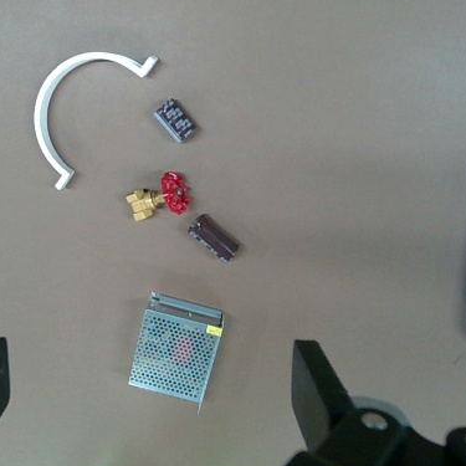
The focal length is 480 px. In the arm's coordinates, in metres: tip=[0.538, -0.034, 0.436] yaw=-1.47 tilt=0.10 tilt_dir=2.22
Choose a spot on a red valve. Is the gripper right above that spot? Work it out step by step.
Red valve: at (172, 190)
Where the gripper would land: (203, 183)
Error right in the picture ≈ -0.034 m
Error up in the picture ≈ -0.003 m
Picture right, in the arm's axes = (cos(yaw), sin(yaw)) = (cos(-1.47), sin(-1.47)) = (0.101, -0.995)
Picture up, in the arm's axes = (-sin(yaw), cos(yaw)) = (0.995, 0.101)
Move = error right × picture right + error up × picture up = -0.034 × (0.101, -0.995) + (-0.003) × (0.995, 0.101) = (-0.006, 0.034) m
Goal = tip + move = (0.538, -0.034) + (-0.006, 0.034) = (0.532, 0.000) m
Length of the move = √((-0.006)² + 0.034²) = 0.035 m
Lined up (within 0.02 m)? 0.035 ≥ 0.02, so no
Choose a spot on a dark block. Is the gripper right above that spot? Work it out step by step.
Dark block: at (177, 119)
Where the gripper would land: (203, 183)
Error right in the picture ≈ -0.028 m
Error up in the picture ≈ 0.079 m
Picture right, in the arm's axes = (cos(yaw), sin(yaw)) = (cos(-1.47), sin(-1.47)) = (0.101, -0.995)
Picture up, in the arm's axes = (-sin(yaw), cos(yaw)) = (0.995, 0.101)
Move = error right × picture right + error up × picture up = -0.028 × (0.101, -0.995) + 0.079 × (0.995, 0.101) = (0.076, 0.036) m
Goal = tip + move = (0.538, -0.034) + (0.076, 0.036) = (0.614, 0.002) m
Length of the move = √(0.076² + 0.036²) = 0.084 m
Lined up (within 0.02 m)? 0.084 ≥ 0.02, so no
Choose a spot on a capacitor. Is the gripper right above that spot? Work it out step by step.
Capacitor: at (214, 237)
Where the gripper would land: (203, 183)
Error right in the picture ≈ 0.014 m
Error up in the picture ≈ -0.065 m
Picture right, in the arm's axes = (cos(yaw), sin(yaw)) = (cos(-1.47), sin(-1.47)) = (0.101, -0.995)
Picture up, in the arm's axes = (-sin(yaw), cos(yaw)) = (0.995, 0.101)
Move = error right × picture right + error up × picture up = 0.014 × (0.101, -0.995) + (-0.065) × (0.995, 0.101) = (-0.063, -0.020) m
Goal = tip + move = (0.538, -0.034) + (-0.063, -0.020) = (0.475, -0.054) m
Length of the move = √((-0.063)² + (-0.020)²) = 0.066 m
Lined up (within 0.02 m)? 0.066 ≥ 0.02, so no
